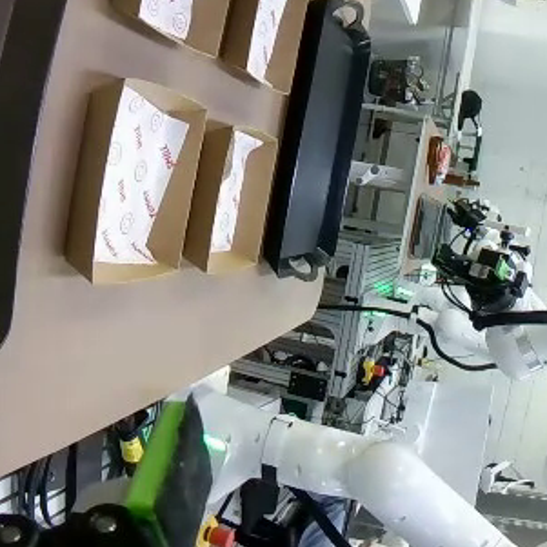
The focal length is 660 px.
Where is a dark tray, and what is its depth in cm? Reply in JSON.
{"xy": [291, 215], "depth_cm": 90.2}
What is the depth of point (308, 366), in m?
2.486
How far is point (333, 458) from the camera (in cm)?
95.5
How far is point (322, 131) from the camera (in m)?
0.981
